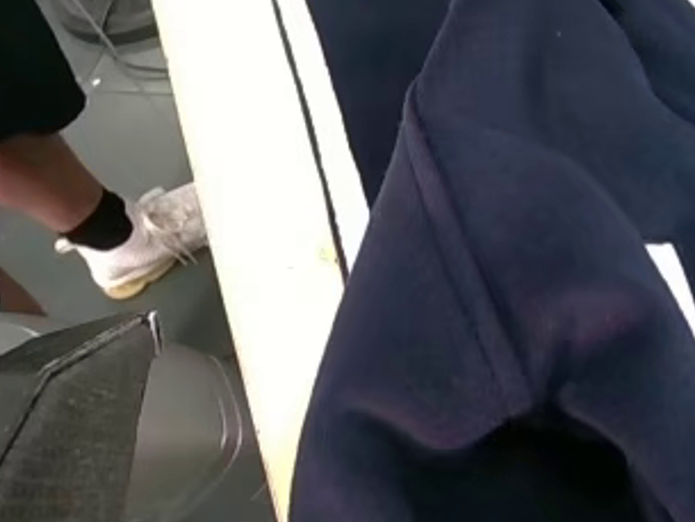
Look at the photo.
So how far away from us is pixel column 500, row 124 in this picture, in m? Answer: 0.199 metres
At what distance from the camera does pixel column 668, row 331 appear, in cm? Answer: 14.9 centimetres
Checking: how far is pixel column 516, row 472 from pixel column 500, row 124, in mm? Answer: 79 millimetres
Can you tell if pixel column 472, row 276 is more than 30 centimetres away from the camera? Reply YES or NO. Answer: NO
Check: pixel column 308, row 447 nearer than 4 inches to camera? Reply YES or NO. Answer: NO
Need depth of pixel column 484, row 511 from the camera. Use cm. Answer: 15.7 centimetres
